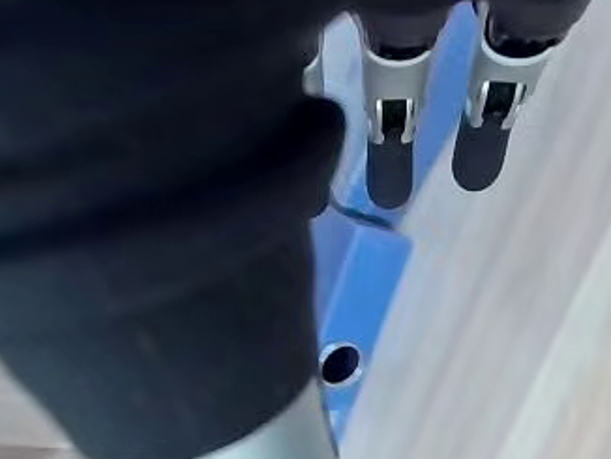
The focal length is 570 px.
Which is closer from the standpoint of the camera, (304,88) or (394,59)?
(304,88)

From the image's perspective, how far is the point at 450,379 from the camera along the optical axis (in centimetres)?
22.8

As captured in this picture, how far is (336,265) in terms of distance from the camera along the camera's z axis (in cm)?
29.2

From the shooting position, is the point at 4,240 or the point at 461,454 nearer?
the point at 4,240

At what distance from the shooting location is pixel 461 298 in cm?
23.6

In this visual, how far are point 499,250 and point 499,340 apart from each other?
0.036m

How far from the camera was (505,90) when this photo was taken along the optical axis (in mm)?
140

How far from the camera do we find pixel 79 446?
0.059m

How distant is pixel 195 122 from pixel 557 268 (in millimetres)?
172

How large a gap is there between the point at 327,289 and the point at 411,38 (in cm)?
17.5

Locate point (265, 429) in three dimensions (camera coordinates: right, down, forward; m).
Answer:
(-0.004, 0.021, 0.059)

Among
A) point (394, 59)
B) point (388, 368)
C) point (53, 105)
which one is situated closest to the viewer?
point (53, 105)

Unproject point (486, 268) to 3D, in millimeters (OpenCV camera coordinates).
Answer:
(73, 16, 226)

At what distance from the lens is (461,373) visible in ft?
0.729

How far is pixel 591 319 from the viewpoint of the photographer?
0.192 metres

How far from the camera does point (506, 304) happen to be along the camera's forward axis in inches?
8.20

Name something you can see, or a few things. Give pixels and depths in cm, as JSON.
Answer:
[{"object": "blue folder", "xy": [366, 291], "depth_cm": 29.2}]

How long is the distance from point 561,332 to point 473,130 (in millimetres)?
81
